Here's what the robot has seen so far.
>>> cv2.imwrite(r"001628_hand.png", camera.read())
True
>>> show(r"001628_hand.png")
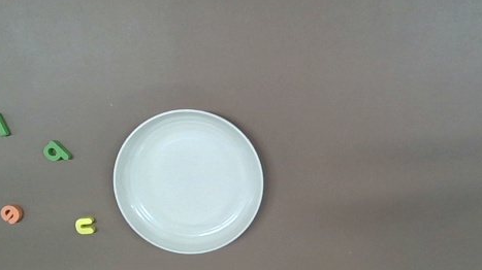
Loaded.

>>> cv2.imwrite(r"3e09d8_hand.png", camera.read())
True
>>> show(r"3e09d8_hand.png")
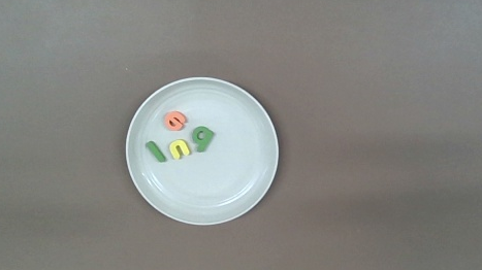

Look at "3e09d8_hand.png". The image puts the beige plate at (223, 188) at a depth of 555mm.
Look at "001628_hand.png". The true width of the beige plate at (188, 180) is 200mm.
